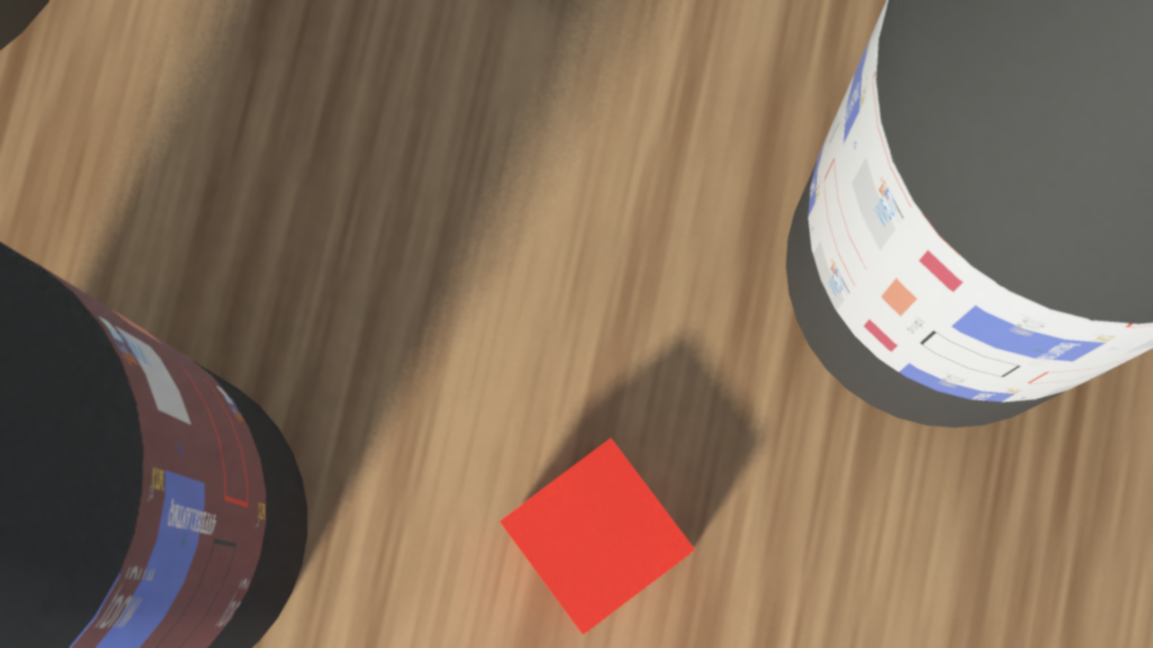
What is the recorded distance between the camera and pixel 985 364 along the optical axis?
25.4 centimetres

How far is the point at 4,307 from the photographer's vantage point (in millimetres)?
183

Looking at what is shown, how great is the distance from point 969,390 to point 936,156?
3.48 inches

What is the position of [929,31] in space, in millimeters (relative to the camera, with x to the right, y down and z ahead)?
(37, -31, 189)

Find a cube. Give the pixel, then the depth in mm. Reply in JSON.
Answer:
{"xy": [596, 536], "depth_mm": 299}

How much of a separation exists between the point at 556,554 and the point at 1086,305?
0.393 ft

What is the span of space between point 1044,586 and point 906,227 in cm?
12.1

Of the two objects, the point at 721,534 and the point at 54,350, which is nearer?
the point at 54,350

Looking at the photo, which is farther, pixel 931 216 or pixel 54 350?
pixel 931 216

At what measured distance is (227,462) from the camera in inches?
10.20

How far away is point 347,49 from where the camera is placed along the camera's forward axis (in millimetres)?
338

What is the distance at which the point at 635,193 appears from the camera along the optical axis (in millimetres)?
333

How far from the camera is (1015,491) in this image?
0.32 metres

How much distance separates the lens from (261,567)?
288 millimetres

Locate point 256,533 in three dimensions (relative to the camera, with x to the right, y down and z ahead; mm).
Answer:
(-50, 32, 278)

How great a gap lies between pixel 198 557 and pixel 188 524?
1.1 centimetres

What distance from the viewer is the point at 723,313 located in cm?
32.9

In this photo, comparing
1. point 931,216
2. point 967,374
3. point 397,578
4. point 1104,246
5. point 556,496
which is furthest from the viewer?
point 397,578
